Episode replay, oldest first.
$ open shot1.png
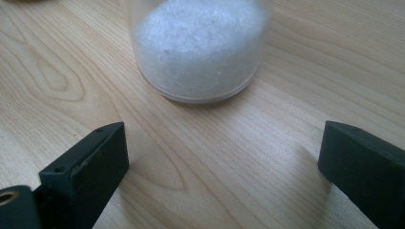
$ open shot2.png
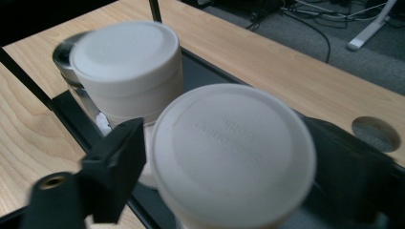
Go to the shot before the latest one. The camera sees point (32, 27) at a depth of 0.17 metres.
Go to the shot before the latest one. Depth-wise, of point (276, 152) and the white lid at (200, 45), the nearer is the white lid at (200, 45).
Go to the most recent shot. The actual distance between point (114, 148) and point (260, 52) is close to 0.33 metres.
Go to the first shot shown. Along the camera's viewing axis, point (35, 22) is 0.17 metres out.
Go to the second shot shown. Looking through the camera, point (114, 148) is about 0.07 metres away.
